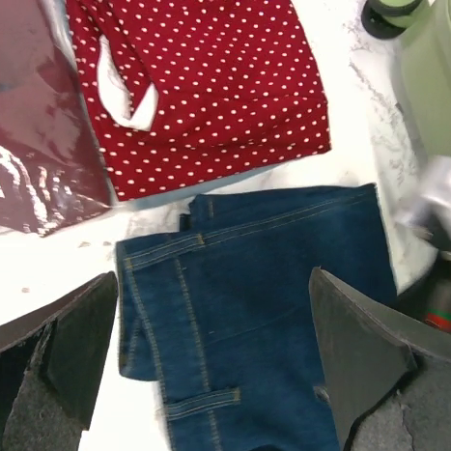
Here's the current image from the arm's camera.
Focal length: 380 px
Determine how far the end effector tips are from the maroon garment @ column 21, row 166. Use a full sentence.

The separation between the fingertips and the maroon garment @ column 21, row 166 measures 10 in.

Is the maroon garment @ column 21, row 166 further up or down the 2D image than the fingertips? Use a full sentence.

In the 2D image, the maroon garment @ column 21, row 166 appears further up.

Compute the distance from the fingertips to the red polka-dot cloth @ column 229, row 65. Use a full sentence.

Right now, the red polka-dot cloth @ column 229, row 65 is 10 in from the gripper tips.

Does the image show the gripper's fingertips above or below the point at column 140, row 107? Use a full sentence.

In the image, the gripper's fingertips are below the point at column 140, row 107.

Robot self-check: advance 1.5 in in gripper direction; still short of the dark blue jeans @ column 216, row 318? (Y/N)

Y

